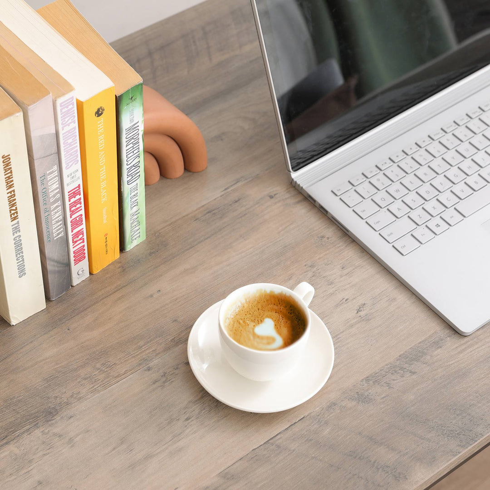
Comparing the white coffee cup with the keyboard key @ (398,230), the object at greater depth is the keyboard key.
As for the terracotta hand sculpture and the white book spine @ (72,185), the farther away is the terracotta hand sculpture.
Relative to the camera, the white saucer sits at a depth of 84.6 cm.
